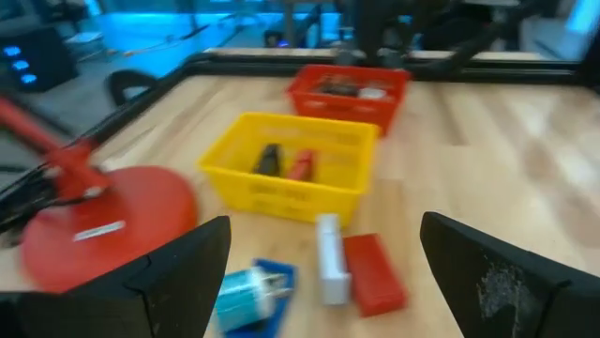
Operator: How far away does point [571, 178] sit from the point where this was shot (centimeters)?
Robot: 32.7
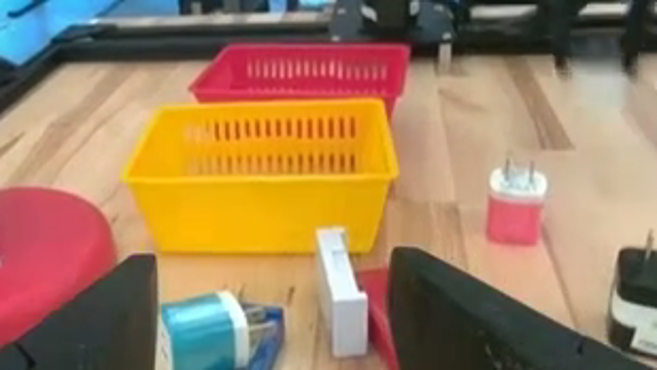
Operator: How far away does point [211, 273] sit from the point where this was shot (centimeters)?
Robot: 39.3
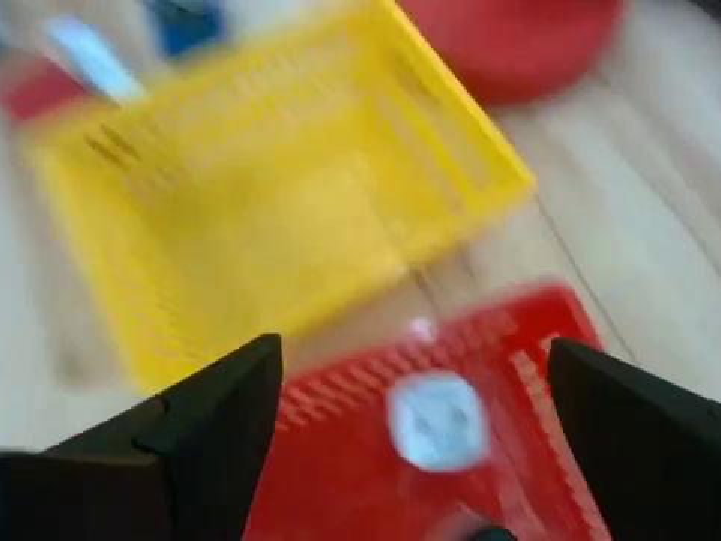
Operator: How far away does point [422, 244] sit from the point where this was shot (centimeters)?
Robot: 16.6
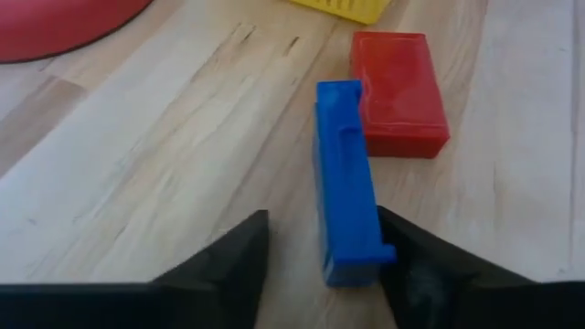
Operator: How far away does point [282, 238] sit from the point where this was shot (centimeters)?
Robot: 10.9
